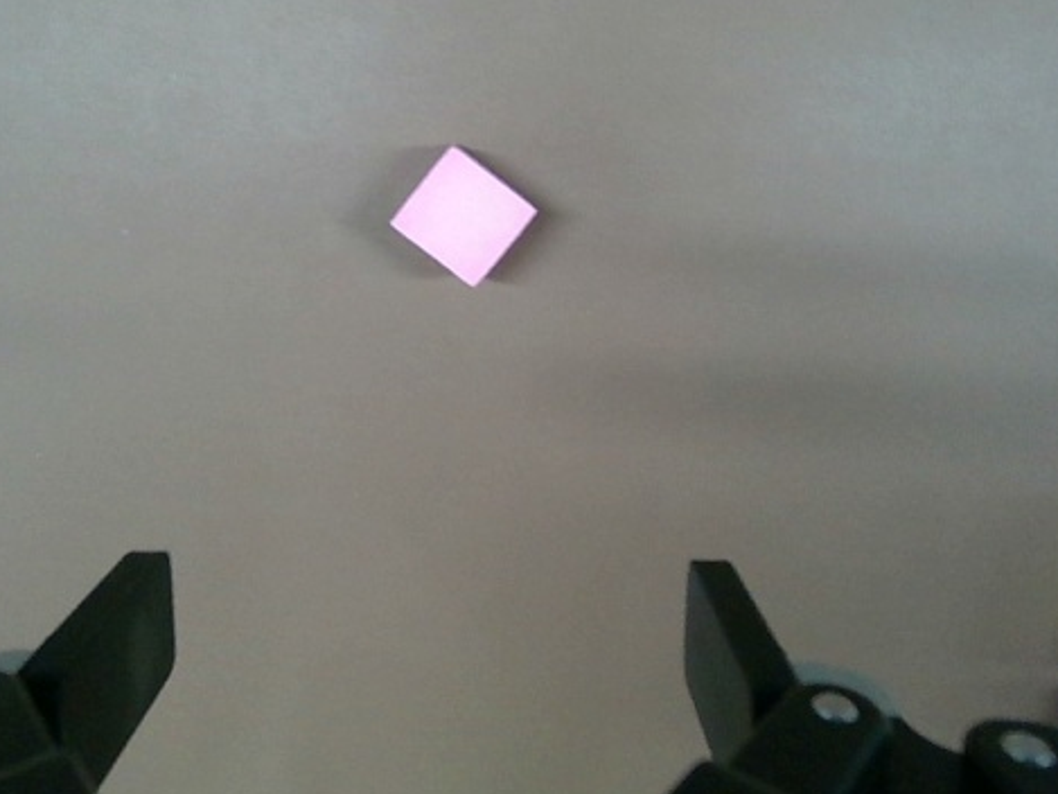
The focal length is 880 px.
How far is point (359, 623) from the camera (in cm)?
62.6
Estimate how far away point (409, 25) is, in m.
0.561
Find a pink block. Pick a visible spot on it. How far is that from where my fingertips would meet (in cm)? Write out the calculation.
Where the fingertips would meet: at (430, 606), depth ≈ 16.4 cm
Pink block: at (461, 215), depth ≈ 51.9 cm
Forward = object depth - fingertip depth = 51.9 - 16.4 = 35.5 cm
Right of the fingertips ≈ -0.4 cm
Down from the fingertips ≈ -9.8 cm
Total distance = √(forward² + right² + down²) = √(35.5² + (-0.4)² + (-9.8)²) = 36.8 cm
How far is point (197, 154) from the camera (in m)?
0.575
